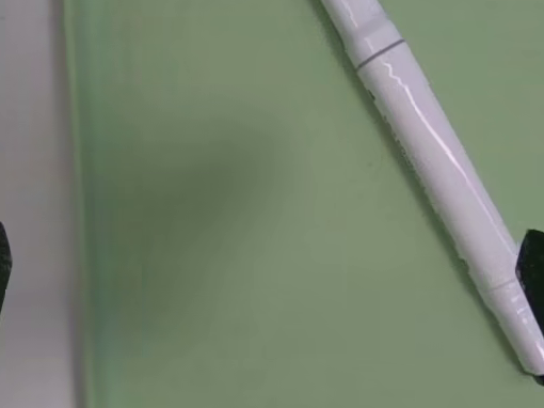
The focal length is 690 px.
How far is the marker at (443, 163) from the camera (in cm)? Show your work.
True size ≈ 1.7 cm
Endpoints: (417, 178), (465, 151)
Size in the image = sqrt((465 - 417)^2 + (178 - 151)^2) = 55 px
Distance = focal length * true size / size in the image = 690 * 1.7 / 55 = 21.3 cm
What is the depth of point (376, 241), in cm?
22.5
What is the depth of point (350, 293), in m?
0.225
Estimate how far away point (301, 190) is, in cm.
22.4
